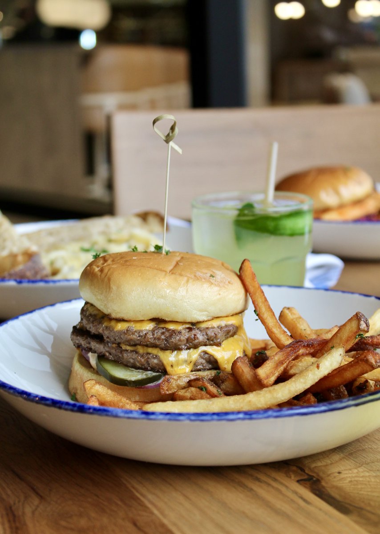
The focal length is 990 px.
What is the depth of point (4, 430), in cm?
62.9
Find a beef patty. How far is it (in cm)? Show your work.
Location: (157, 333)
Edge pixels: (78, 326), (232, 336)
Apparent size = √((232 − 78)² + (336 − 326)²) = 154 px
True size ≈ 9.9 cm
Distance from the camera = focal length × true size ÷ apparent size = 990 × 9.9 ÷ 154 = 63.6 cm
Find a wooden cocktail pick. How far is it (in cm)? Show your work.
Location: (170, 144)
Edge pixels: (165, 253), (168, 115)
Apparent size = √((168 − 165)² + (253 − 115)²) = 138 px
True size ≈ 9.3 cm
Distance from the camera = focal length × true size ÷ apparent size = 990 × 9.3 ÷ 138 = 66.7 cm
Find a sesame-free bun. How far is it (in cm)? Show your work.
Location: (162, 286)
Edge pixels: (79, 282), (245, 291)
Apparent size = √((245 − 79)² + (291 − 282)²) = 166 px
True size ≈ 10.8 cm
Distance from the camera = focal length × true size ÷ apparent size = 990 × 10.8 ÷ 166 = 64.4 cm
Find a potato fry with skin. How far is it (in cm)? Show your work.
Location: (261, 394)
Edge pixels: (144, 409), (340, 362)
Apparent size = √((340 − 144)² + (409 − 362)²) = 202 px
True size ≈ 11.4 cm
Distance from the camera = focal length × true size ÷ apparent size = 990 × 11.4 ÷ 202 = 55.9 cm
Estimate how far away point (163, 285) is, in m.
0.629
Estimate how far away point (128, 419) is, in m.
0.529
